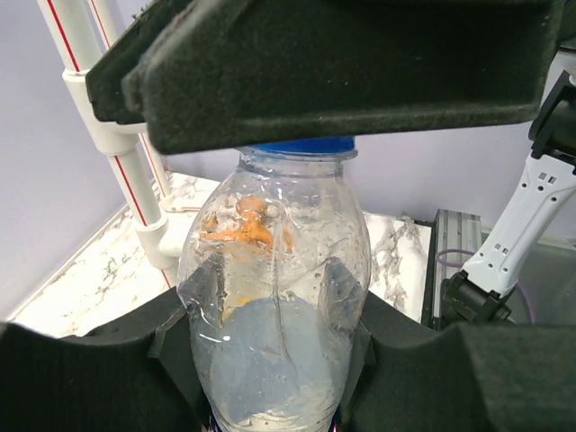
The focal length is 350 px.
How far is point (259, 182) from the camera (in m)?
0.079
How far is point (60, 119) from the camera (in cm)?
68.2
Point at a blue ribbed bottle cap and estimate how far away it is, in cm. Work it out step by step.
Location: (320, 146)
Edge pixels: (258, 149), (354, 144)
Apparent size = sqrt((354 - 258)^2 + (149 - 144)^2) = 96 px
Physical size ≈ 2.2 cm
Distance = focal length * physical size / apparent size = 350 * 2.2 / 96 = 8.0 cm
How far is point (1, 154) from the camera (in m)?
0.592
